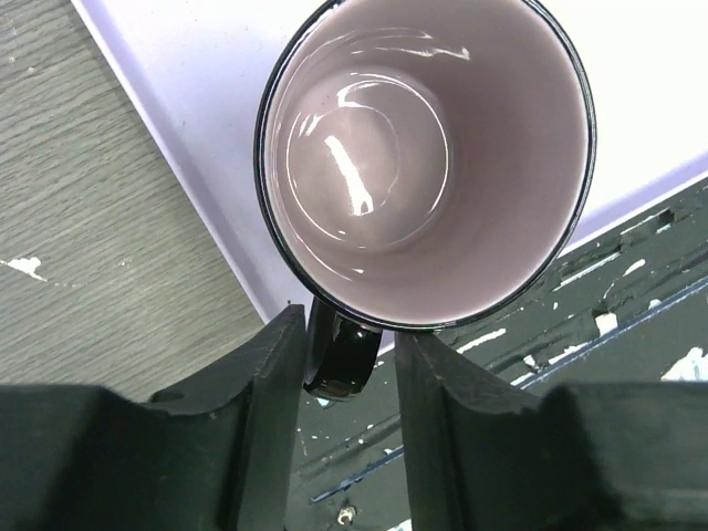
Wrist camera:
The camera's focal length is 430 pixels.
**Question:** Does the camera see point x=245, y=297 from a shorter distance than point x=391, y=126? True or false?
**Answer:** False

**Question:** which is nearer, point x=461, y=235 or point x=10, y=312
**Answer:** point x=461, y=235

**Question:** From where this photo was taken, how far away is point x=392, y=76, in cm?
**Answer:** 15.2

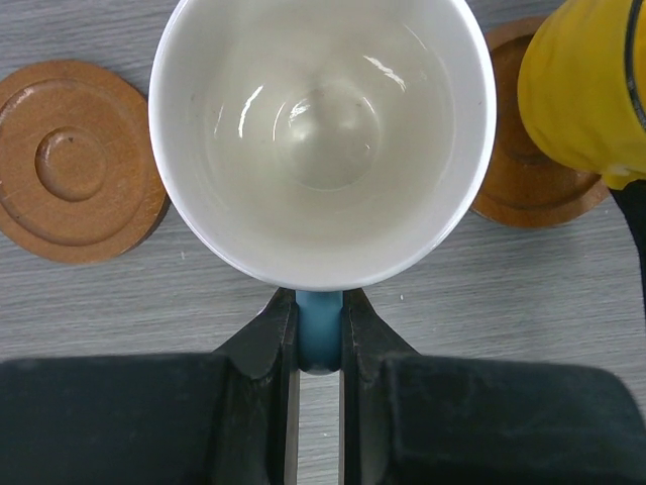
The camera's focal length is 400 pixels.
**Question:** Does the camera see point x=387, y=172 from a shorter distance than point x=549, y=349? True or false?
**Answer:** True

**Question:** which is nearer, point x=300, y=45 or point x=118, y=36
**Answer:** point x=300, y=45

**Question:** From where this photo was taken, how far away is point x=601, y=140, in cm?
**Answer:** 13.6

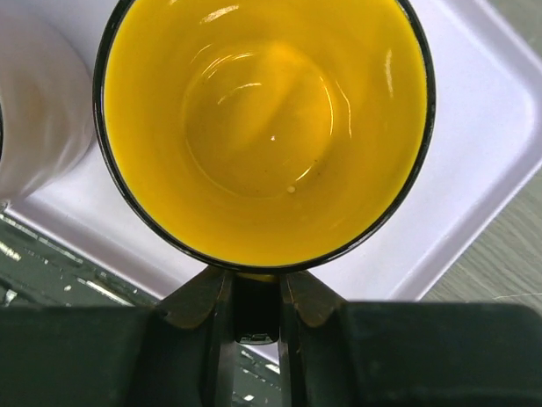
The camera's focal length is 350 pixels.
**Question:** Does the camera see point x=149, y=289 from a shorter distance than point x=352, y=60? True or false?
**Answer:** False

**Question:** From where this photo was taken, how far away is point x=174, y=193, in cm?
**Answer:** 12.4

